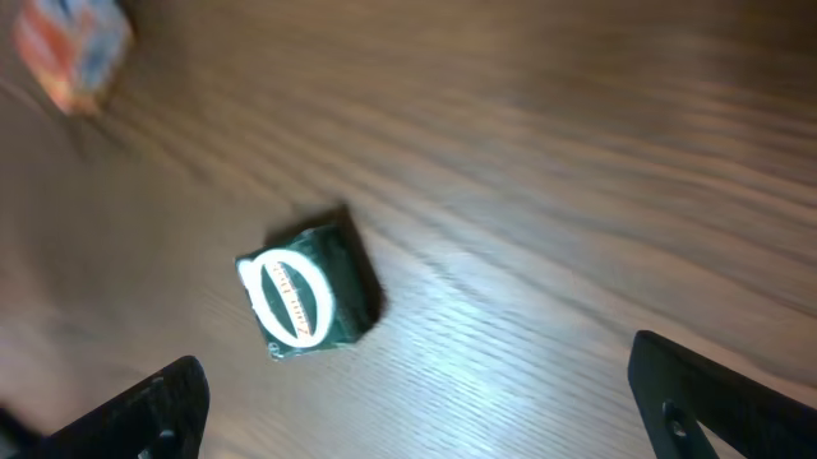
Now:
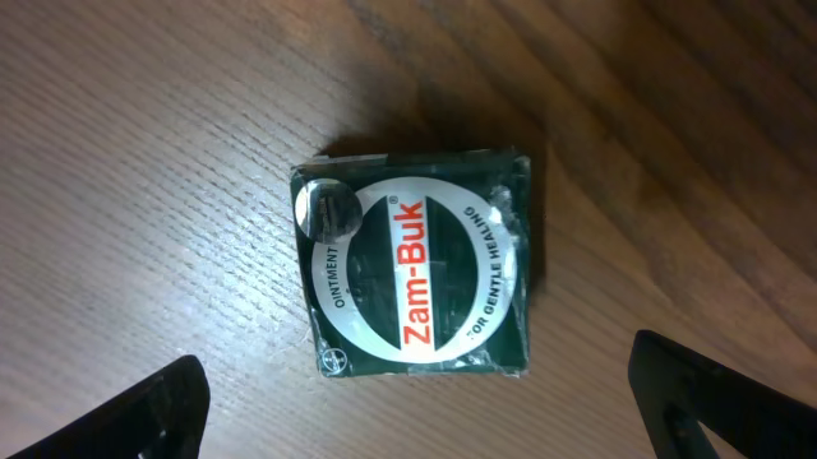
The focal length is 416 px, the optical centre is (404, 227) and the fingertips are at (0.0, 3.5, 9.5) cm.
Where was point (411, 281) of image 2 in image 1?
[290, 302]
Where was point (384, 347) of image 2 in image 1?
[292, 339]
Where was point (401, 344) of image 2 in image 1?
[298, 337]
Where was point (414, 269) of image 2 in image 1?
[289, 295]
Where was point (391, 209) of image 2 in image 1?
[272, 269]
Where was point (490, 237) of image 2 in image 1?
[311, 272]
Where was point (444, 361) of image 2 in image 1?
[317, 344]
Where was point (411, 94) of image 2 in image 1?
[289, 208]
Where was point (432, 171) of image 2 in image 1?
[278, 247]
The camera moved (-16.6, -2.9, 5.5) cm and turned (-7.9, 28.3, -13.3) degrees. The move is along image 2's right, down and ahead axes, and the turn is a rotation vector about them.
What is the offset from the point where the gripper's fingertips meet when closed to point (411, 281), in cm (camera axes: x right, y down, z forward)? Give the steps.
Same point in image 1: (290, 302)
Lens distortion: small
With the camera's turn undone = (290, 302) rotated by (7.9, -28.3, 13.3) degrees = (-1, 192)
Parallax in x = -1 − 411 = -412 px
Pixels from centre = -1 − 404 = -405 px
Depth = (focal length × move right − pixels from centre × move ahead) / parallax = (416 × (-16.6) − (-405) × 5.5) / (-412) = (-6905.6 − (-2227.5)) / (-412) = -4678.1 / (-412) = 11.4 cm
Right of the camera = (x − centre x) × depth / focal length = (411 − 404) × 11.4 / 416 = 0.2 cm
Down from the camera = (y − centre y) × depth / focal length = (281 − 227) × 11.4 / 416 = 1.5 cm
From the fingertips = (right, down, depth) − fingertips = (0.2, 1.5, 11.4) − (0.0, 3.5, 9.5) = (0.2, -2.0, 1.9) cm
Between the fingers? no
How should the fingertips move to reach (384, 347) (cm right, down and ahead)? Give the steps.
Same point in image 1: (292, 339)
Lens distortion: small
With the camera's turn undone = (292, 339) rotated by (7.9, -28.3, 13.3) degrees = (-6, 239)
Parallax in x = -6 − 384 = -390 px
Pixels from centre = -6 − 404 = -410 px
Depth = (focal length × move right − pixels from centre × move ahead) / parallax = (416 × (-16.6) − (-410) × 5.5) / (-390) = (-6905.6 − (-2255)) / (-390) = -4650.6 / (-390) = 11.9 cm
Right of the camera = (x − centre x) × depth / focal length = (384 − 404) × 11.9 / 416 = -0.6 cm
Down from the camera = (y − centre y) × depth / focal length = (347 − 227) × 11.9 / 416 = 3.4 cm
From the fingertips = (right, down, depth) − fingertips = (-0.6, 3.4, 11.9) − (0.0, 3.5, 9.5) = (-0.6, -0.1, 2.4) cm
Between the fingers? no
